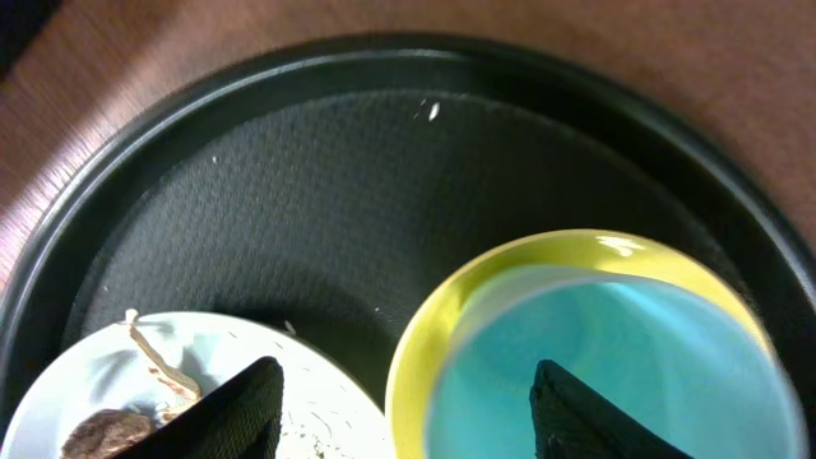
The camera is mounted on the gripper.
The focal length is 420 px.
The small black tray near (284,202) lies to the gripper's left.
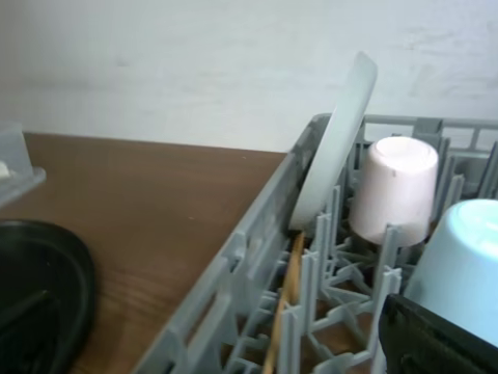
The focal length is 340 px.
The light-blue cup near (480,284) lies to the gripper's right.
